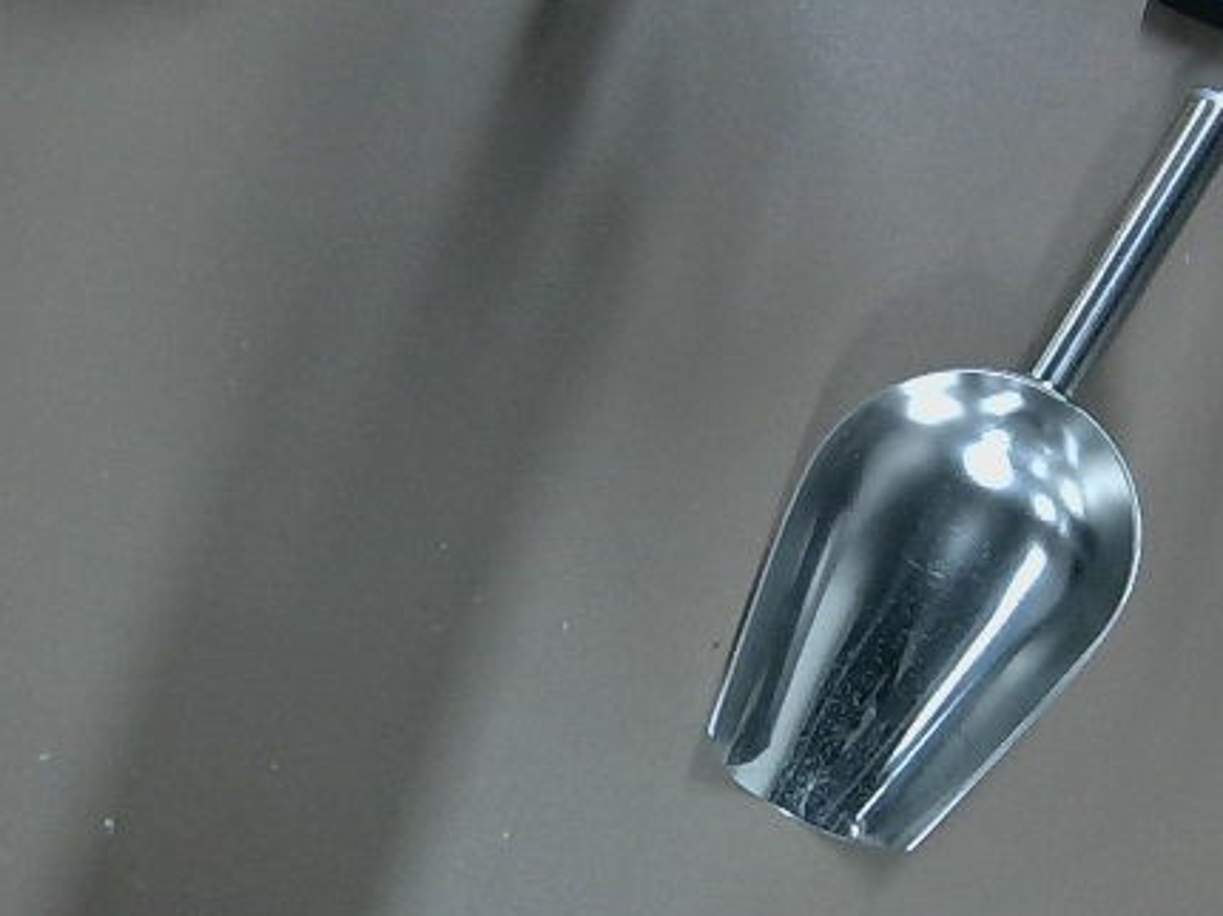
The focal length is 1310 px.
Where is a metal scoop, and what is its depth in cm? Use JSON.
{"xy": [954, 553], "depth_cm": 38.0}
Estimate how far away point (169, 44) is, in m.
0.39
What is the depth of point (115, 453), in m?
0.38
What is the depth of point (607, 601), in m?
0.40
